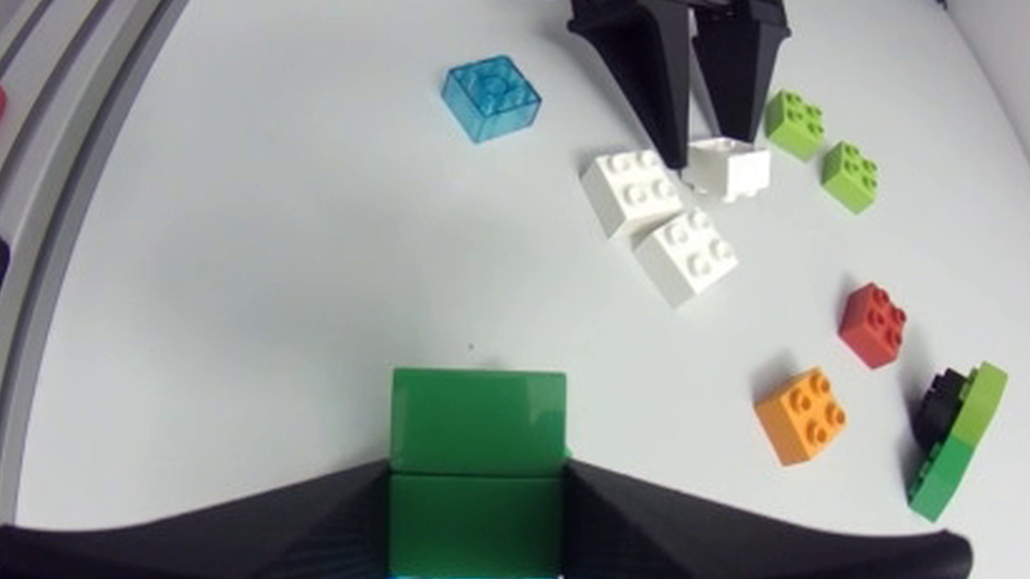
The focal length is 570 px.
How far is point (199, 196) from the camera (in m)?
0.206
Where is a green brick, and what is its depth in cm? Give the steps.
Location: (479, 457)
Edges: (392, 423), (565, 423)
Apparent size = 565 - 392 = 173 px
Real size: about 3.1 cm
Depth = focal length * real size / apparent size = 570 * 3.1 / 173 = 10.2 cm
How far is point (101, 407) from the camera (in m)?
0.171
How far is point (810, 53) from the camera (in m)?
0.350
